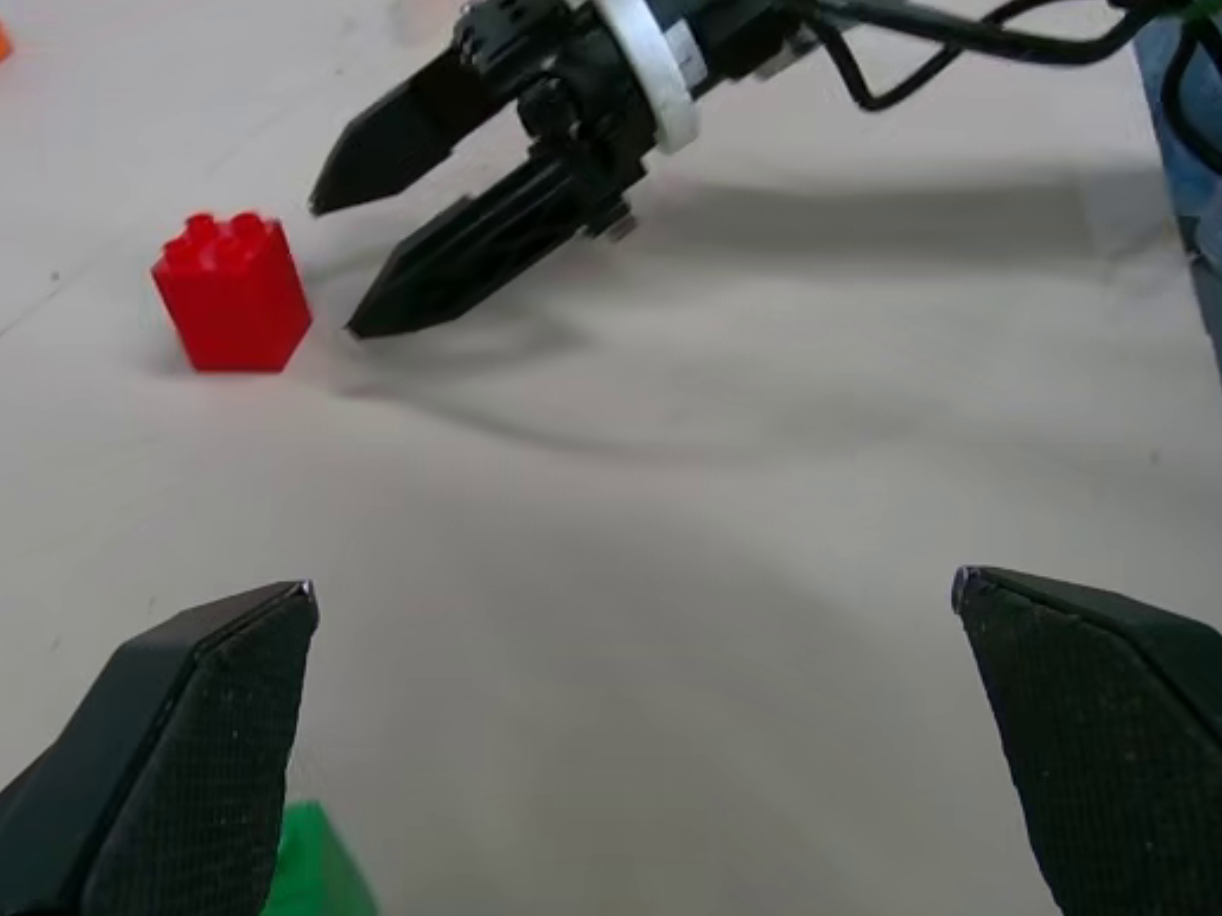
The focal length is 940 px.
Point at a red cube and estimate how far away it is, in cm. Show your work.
Pixel: (231, 285)
Endpoints: (204, 215), (261, 370)
Apparent span = √((261 − 204)² + (370 − 215)²) = 165 px
Real span ≈ 4.7 cm
Depth = focal length × real span ÷ apparent span = 940 × 4.7 ÷ 165 = 26.8 cm
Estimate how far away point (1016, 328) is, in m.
0.263
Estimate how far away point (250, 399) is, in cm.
28.0
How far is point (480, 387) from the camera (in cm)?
26.9
